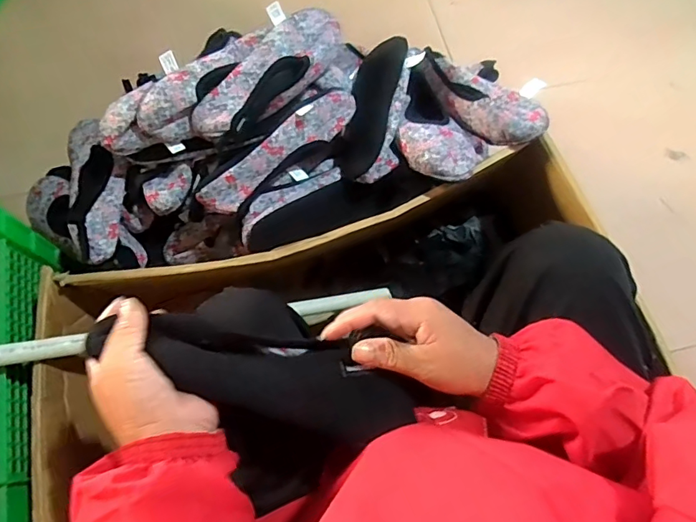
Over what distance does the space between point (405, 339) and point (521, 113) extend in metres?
0.469

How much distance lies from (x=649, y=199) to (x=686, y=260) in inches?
6.43

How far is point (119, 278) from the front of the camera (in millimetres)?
663

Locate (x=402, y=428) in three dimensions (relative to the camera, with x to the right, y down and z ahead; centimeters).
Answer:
(4.1, 12.5, 37.3)

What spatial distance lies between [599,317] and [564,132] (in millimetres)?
968

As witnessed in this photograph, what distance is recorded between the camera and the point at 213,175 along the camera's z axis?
2.253 feet

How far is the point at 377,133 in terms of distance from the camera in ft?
2.288

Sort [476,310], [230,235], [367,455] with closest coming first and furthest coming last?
1. [367,455]
2. [476,310]
3. [230,235]

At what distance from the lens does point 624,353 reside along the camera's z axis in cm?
47.1

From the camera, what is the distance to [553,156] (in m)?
0.705

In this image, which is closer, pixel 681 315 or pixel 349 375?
pixel 349 375

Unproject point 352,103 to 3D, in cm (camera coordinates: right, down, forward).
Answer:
(0.7, -23.2, 72.7)

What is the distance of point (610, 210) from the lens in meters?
1.262

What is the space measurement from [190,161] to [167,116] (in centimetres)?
9.2

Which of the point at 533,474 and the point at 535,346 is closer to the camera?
the point at 533,474

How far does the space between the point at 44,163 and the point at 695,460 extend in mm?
1372

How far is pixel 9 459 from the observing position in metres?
0.586

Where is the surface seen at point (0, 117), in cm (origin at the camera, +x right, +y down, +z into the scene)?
(-81.8, -33.9, 115.5)

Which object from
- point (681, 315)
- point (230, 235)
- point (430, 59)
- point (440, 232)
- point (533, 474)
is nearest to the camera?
point (533, 474)

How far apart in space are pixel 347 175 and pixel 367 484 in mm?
471

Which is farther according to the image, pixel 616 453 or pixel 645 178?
pixel 645 178

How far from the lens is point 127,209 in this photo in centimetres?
79.0

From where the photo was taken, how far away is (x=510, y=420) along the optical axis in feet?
1.261
